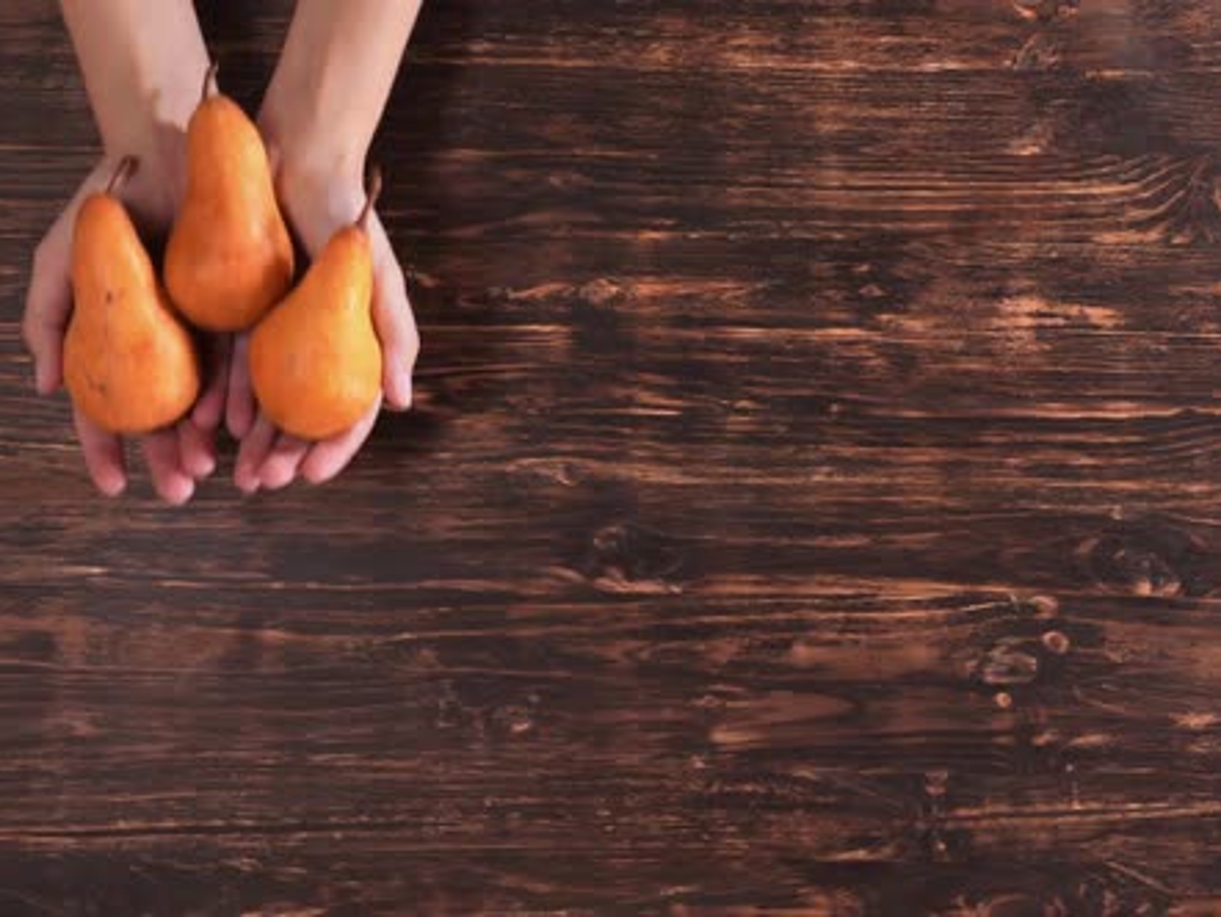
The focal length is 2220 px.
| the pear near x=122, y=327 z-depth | 98.7 cm |
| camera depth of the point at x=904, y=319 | 111.3 cm |
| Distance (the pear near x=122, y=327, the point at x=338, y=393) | 9.9 cm |
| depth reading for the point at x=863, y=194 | 112.9 cm |
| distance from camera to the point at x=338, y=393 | 99.9 cm |
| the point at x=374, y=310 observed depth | 103.2 cm |
